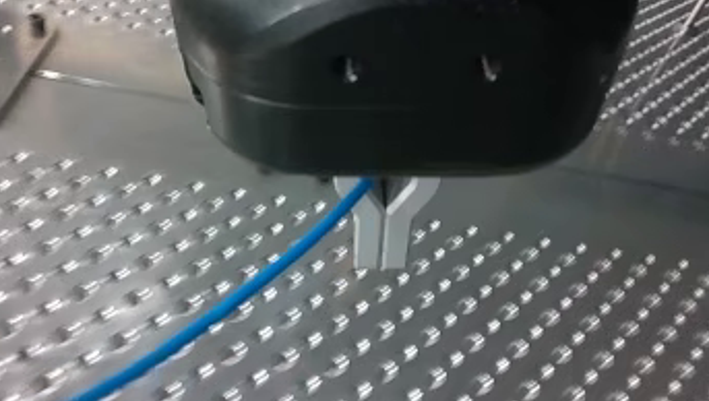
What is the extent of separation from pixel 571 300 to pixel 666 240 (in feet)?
0.302

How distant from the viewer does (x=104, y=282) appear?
246 millimetres

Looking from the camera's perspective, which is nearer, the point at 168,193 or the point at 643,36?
the point at 168,193

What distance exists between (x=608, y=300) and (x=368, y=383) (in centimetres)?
13.6

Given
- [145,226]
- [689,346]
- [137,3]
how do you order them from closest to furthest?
[145,226] < [689,346] < [137,3]

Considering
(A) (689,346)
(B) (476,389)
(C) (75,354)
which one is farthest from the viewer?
(A) (689,346)

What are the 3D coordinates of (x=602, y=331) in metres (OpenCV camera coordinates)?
(0.113, 0.060, 0.290)

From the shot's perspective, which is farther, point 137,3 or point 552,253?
point 137,3

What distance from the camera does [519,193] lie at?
0.357 m

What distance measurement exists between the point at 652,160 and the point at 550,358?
0.205m

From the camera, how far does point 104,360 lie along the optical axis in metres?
0.220

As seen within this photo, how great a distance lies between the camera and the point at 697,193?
400mm

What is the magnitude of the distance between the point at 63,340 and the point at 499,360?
171mm

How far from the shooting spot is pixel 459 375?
0.829 ft

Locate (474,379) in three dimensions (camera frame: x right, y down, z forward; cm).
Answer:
(4.8, 7.2, 25.3)

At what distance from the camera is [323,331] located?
253 mm

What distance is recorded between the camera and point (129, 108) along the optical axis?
0.332 m

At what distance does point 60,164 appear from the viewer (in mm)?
291

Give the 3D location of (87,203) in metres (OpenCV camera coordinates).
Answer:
(-0.118, 0.001, 0.275)

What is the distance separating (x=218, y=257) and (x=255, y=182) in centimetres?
5.4

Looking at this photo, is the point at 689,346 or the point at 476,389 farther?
the point at 689,346

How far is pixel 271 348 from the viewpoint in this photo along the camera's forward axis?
0.792 ft

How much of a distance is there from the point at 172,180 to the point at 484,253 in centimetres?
15.6
